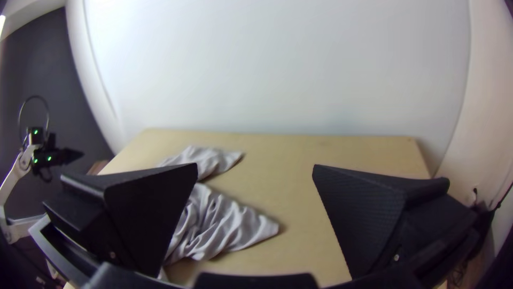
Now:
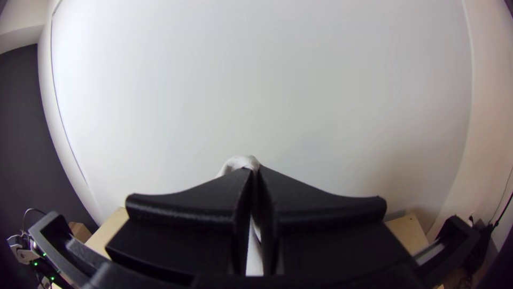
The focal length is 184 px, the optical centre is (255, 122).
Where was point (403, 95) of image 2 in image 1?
[388, 14]
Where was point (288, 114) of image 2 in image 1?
[291, 20]
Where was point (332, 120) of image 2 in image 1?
[327, 26]
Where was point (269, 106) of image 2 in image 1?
[276, 14]
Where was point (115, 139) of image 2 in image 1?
[150, 59]
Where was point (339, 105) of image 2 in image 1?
[331, 15]
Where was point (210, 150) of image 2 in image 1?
[231, 52]
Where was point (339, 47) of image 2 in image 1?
out of view
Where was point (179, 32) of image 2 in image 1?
out of view
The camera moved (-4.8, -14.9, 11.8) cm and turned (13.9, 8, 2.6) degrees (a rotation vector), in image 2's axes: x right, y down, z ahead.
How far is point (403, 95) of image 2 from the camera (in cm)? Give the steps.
In image 1: (388, 14)
Lens distortion: too large to triangulate
Estimated depth ≈ 31.8 cm
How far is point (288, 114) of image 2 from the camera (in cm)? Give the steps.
In image 1: (291, 20)
Lens distortion: too large to triangulate
Estimated depth ≈ 38.5 cm
